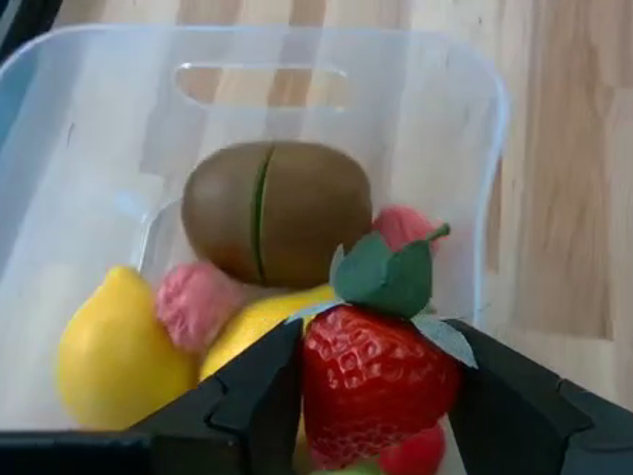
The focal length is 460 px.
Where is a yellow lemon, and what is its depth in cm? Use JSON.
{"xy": [126, 372], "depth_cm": 13.5}
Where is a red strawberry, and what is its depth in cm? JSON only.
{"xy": [380, 376], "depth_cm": 8.3}
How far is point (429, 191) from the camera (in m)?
0.19
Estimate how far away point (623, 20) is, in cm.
21.7
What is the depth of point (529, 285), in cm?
17.9
